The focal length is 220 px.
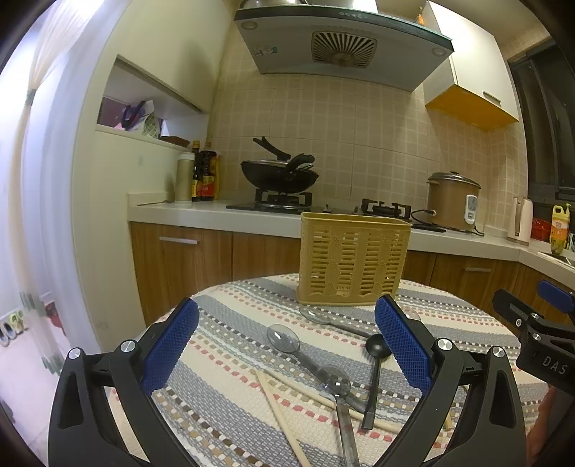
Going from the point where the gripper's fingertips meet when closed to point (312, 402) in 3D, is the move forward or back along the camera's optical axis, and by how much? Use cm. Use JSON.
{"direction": "forward", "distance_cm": 3.6}

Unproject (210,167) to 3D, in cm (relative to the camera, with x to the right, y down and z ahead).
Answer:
(-37.0, -33.7, 97.6)

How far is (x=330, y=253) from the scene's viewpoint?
1.095ft

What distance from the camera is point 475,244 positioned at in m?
0.505

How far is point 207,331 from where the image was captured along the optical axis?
0.867 ft

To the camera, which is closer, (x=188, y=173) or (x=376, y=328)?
(x=376, y=328)

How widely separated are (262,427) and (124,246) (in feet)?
2.364

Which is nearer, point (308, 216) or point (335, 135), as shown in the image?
point (308, 216)

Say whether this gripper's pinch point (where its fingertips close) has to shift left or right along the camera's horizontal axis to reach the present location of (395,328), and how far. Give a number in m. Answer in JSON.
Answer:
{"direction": "right", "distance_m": 0.049}

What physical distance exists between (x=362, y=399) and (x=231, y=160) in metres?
1.182

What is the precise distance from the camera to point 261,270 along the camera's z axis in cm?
60.6

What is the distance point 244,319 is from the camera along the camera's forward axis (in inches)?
11.93

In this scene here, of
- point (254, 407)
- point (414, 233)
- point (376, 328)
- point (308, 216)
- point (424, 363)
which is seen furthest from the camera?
point (414, 233)

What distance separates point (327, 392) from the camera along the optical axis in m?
0.178

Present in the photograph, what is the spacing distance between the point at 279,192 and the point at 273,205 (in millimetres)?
64

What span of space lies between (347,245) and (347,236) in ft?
0.044

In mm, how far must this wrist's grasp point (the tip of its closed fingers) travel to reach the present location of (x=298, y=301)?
242

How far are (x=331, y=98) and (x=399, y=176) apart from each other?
55.8cm

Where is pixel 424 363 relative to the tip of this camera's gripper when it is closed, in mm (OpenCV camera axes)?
(50, 10, -72)

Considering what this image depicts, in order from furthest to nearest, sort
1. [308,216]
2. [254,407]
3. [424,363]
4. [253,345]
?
[308,216]
[253,345]
[254,407]
[424,363]

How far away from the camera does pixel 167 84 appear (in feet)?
2.119

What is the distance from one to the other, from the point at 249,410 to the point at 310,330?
0.151 m

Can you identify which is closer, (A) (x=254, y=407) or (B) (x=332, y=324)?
(A) (x=254, y=407)

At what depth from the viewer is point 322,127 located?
3.427 ft

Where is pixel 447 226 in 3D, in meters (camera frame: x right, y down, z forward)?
(0.685, -0.048, 0.764)

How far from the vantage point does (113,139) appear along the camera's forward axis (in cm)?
47.2

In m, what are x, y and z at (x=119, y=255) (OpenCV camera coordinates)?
(-0.560, 0.060, 0.582)
